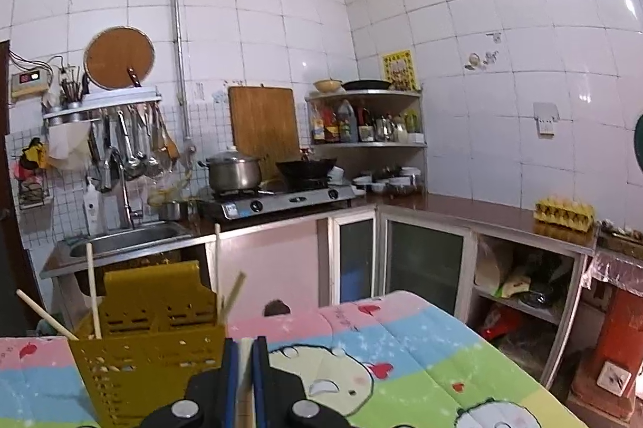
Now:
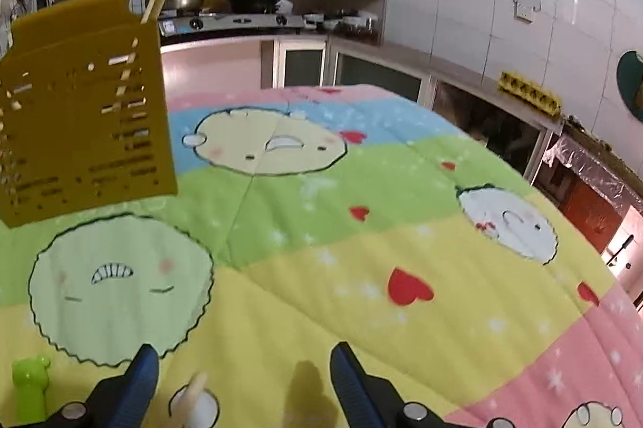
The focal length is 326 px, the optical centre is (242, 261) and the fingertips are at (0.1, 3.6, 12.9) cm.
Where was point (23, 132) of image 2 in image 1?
[125, 384]
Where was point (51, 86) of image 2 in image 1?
[147, 361]
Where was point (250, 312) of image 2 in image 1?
out of view
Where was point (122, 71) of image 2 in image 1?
[198, 358]
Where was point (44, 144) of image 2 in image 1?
[141, 395]
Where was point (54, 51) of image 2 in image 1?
[147, 338]
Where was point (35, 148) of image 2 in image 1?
[133, 395]
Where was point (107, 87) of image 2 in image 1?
[186, 367]
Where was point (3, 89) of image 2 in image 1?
[108, 355]
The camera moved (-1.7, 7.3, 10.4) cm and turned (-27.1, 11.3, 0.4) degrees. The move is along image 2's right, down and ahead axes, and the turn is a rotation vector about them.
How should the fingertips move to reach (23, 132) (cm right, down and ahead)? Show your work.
Same point in image 1: (125, 384)
Lens distortion: too large to triangulate
Depth by eye ~ 17.2 cm
Right of the camera ~ -14.9 cm
Down from the camera ~ -8.8 cm
Offset = (right, down, depth) - fingertips = (-14.9, -8.8, 17.2) - (0.1, 3.6, 12.9) = (-15.0, -12.4, 4.3) cm
Is that point where the fingertips would close? no
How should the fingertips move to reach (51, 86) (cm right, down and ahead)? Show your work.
Same point in image 1: (147, 361)
Lens distortion: too large to triangulate
Depth by eye ~ 15.8 cm
Right of the camera ~ -12.1 cm
Down from the camera ~ -11.1 cm
Offset = (right, down, depth) - fingertips = (-12.1, -11.1, 15.8) - (0.1, 3.6, 12.9) = (-12.2, -14.7, 2.9) cm
Is that point where the fingertips would close? no
